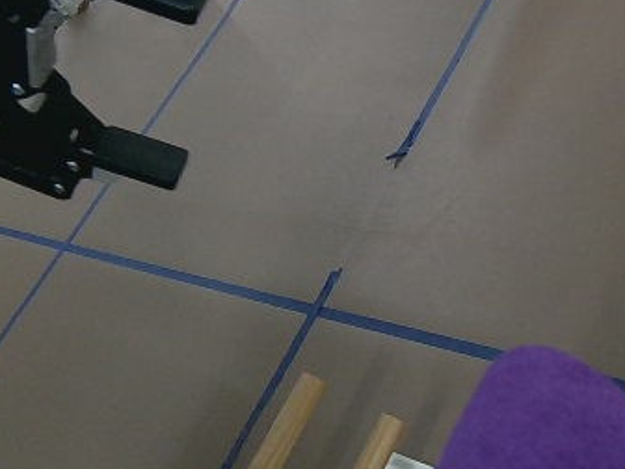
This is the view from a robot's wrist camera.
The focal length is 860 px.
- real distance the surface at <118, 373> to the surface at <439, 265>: 33.2 centimeters
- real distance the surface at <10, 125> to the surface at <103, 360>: 47.3 centimeters
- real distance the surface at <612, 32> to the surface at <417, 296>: 27.6 centimeters
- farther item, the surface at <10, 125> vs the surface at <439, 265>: the surface at <439, 265>
